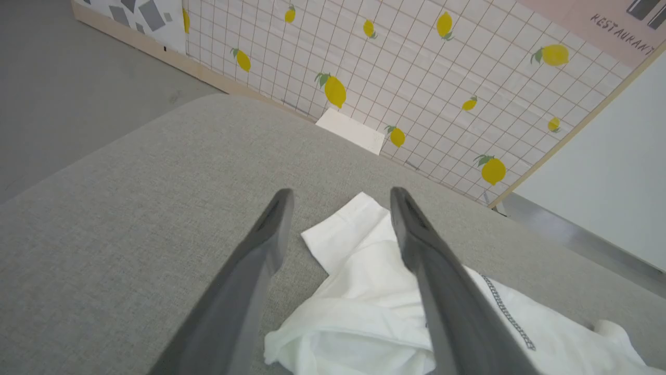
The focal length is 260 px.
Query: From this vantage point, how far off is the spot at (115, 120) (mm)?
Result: The camera is 767 millimetres from the spot at (115, 120).
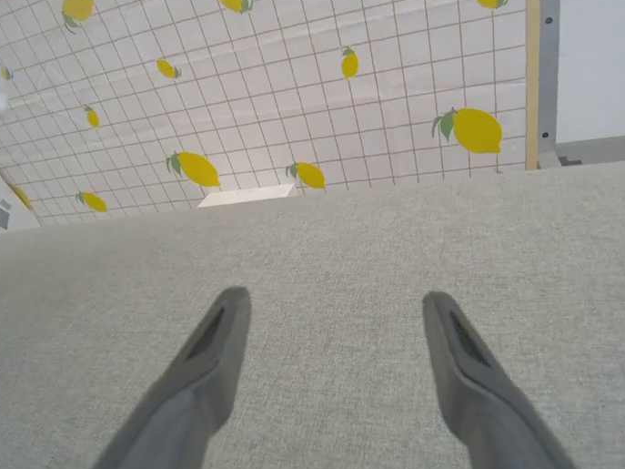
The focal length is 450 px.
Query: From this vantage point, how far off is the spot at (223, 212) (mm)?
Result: The camera is 397 millimetres from the spot at (223, 212).
